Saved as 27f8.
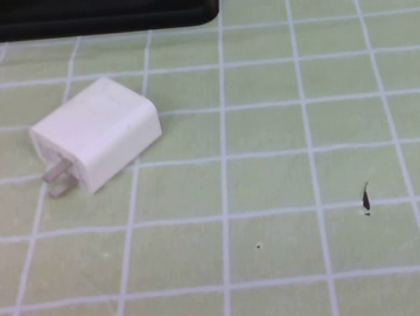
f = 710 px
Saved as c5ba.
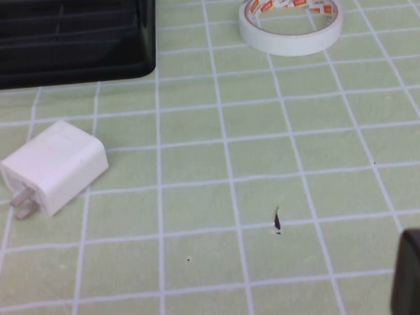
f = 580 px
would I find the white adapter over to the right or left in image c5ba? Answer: Left
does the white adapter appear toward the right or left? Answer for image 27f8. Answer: Left
